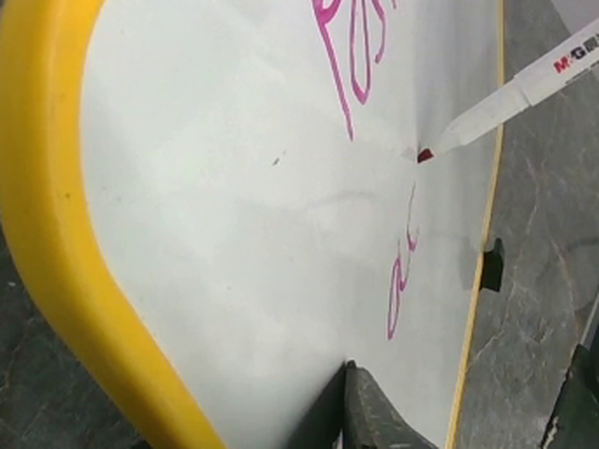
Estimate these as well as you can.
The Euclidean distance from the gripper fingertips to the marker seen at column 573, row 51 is 0.117 m.
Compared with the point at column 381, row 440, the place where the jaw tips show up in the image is higher.
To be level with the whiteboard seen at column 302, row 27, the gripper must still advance 0.023 m.
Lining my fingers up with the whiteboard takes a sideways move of 0.004 m to the right.
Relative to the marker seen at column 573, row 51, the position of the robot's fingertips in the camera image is lower.
